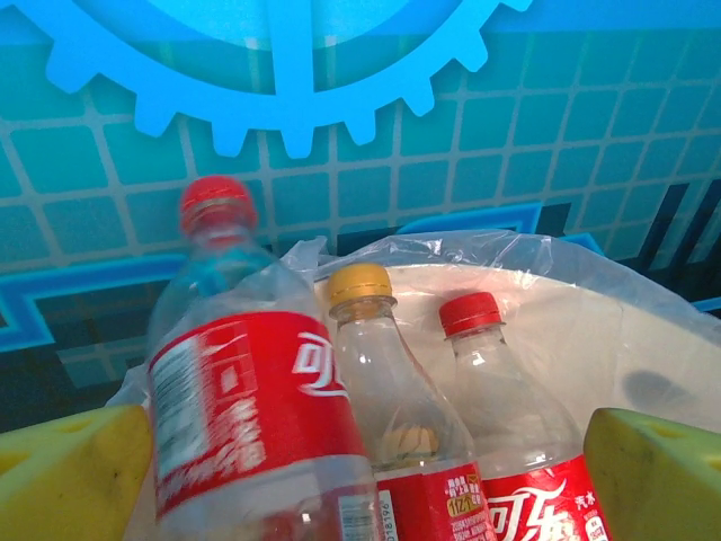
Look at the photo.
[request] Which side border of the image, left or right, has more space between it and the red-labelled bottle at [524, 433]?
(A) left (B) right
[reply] A
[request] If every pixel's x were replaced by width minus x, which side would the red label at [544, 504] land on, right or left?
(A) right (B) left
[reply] B
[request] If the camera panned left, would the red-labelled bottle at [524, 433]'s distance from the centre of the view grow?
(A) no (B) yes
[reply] B
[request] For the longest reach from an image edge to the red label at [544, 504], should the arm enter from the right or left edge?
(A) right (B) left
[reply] B
